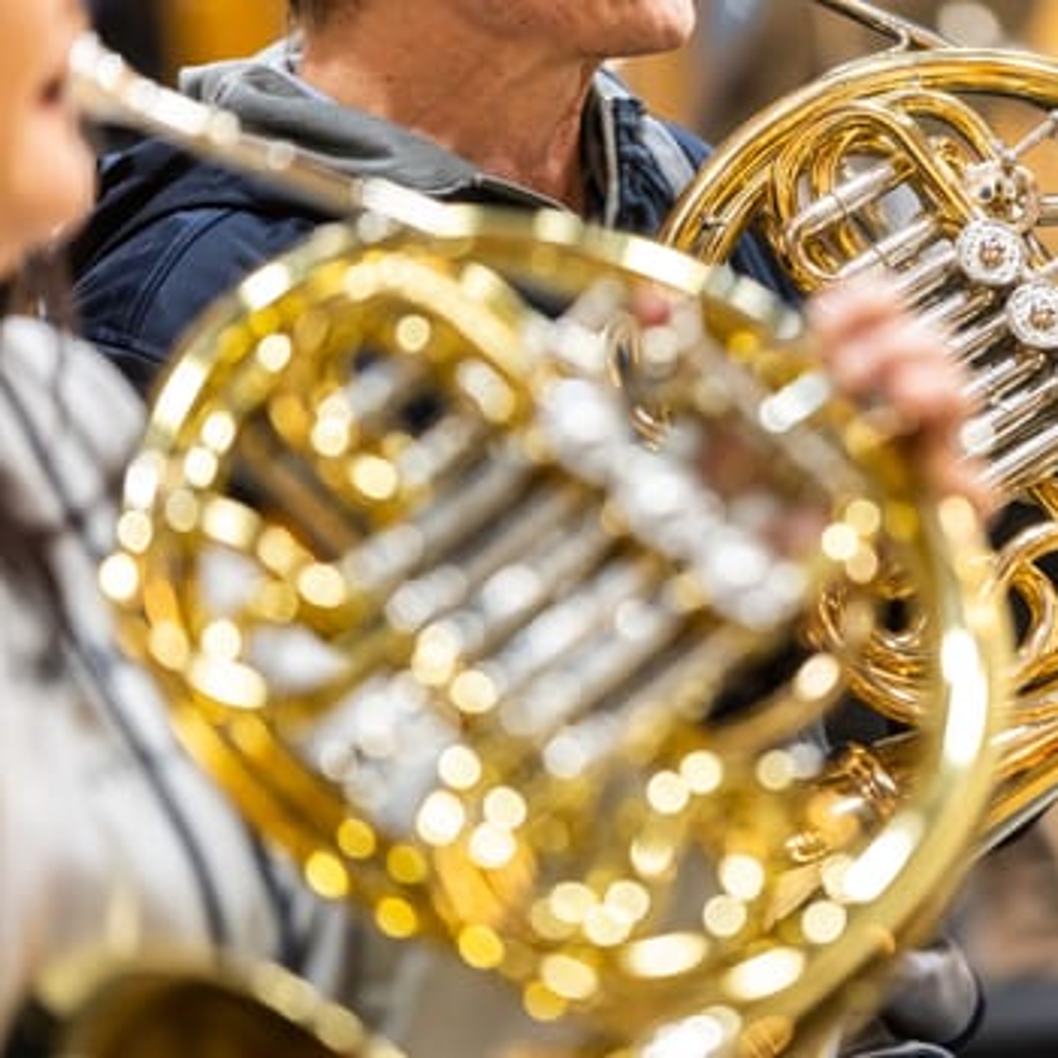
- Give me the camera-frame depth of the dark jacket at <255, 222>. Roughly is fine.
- Approximately 229 cm.
